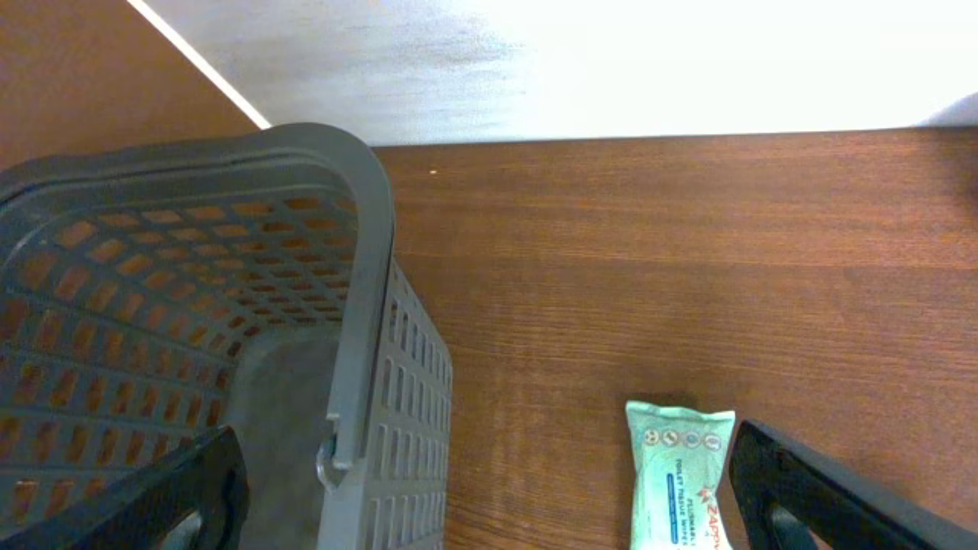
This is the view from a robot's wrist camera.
Aligning the TCP with the green packet requires a shift to the right.
The remaining forward travel before the fingers are even with the green packet is 22.9 cm.
